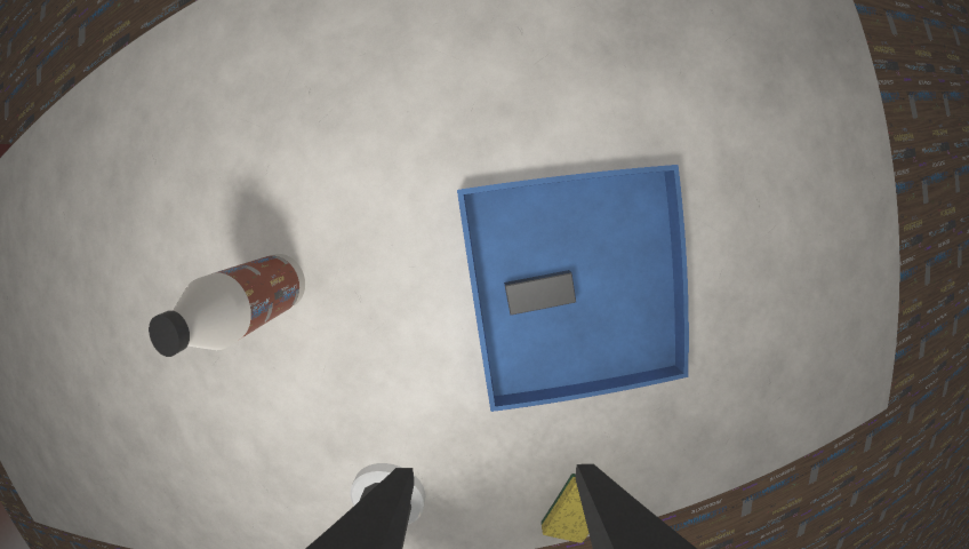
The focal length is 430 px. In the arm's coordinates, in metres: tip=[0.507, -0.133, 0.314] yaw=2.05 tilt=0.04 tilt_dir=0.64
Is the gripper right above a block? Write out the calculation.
Block: at (539, 292)
Going straight down, the gripper lands at: (488, 283)
Error right in the picture ≈ 0.049 m
Error up in the picture ≈ -0.006 m
Picture right, in the arm's axes = (cos(yaw), sin(yaw)) = (cos(2.05), sin(2.05)) = (-0.461, 0.887)
Picture up, in the arm's axes = (-sin(yaw), cos(yaw)) = (-0.887, -0.461)
Move = error right · picture right + error up · picture up = 0.049 · (-0.461, 0.887) + (-0.006) · (-0.887, -0.461) = (-0.017, 0.046) m
Target = tip + move = (0.507, -0.133) + (-0.017, 0.046) = (0.490, -0.087) m
Length of the move = √((-0.017)² + 0.046²) = 0.049 m
Lined up (within 0.02 m)? 0.049 ≥ 0.02, so no
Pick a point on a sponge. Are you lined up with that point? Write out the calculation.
Sponge: at (566, 515)
Going straight down, the gripper lands at: (488, 283)
Error right in the picture ≈ 0.086 m
Error up in the picture ≈ -0.278 m
Picture right, in the arm's axes = (cos(yaw), sin(yaw)) = (cos(2.05), sin(2.05)) = (-0.461, 0.887)
Picture up, in the arm's axes = (-sin(yaw), cos(yaw)) = (-0.887, -0.461)
Move = error right · picture right + error up · picture up = 0.086 · (-0.461, 0.887) + (-0.278) · (-0.887, -0.461) = (0.207, 0.204) m
Target = tip + move = (0.507, -0.133) + (0.207, 0.204) = (0.714, 0.071) m
Length of the move = √(0.207² + 0.204²) = 0.291 m
Lined up (within 0.02 m)? 0.291 ≥ 0.02, so no
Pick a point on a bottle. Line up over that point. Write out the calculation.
Bottle: at (229, 304)
Going straight down, the gripper lands at: (488, 283)
Error right in the picture ≈ -0.195 m
Error up in the picture ≈ 0.015 m, ignoring height (the point only appears below the landing spot because of the viewpoint)
Picture right, in the arm's axes = (cos(yaw), sin(yaw)) = (cos(2.05), sin(2.05)) = (-0.461, 0.887)
Picture up, in the arm's axes = (-sin(yaw), cos(yaw)) = (-0.887, -0.461)
Move = error right · picture right + error up · picture up = -0.195 · (-0.461, 0.887) + 0.015 · (-0.887, -0.461) = (0.077, -0.180) m
Target = tip + move = (0.507, -0.133) + (0.077, -0.180) = (0.584, -0.313) m
Length of the move = √(0.077² + (-0.180)²) = 0.196 m
Already lined up (within 0.02 m)? 0.196 ≥ 0.02, so no
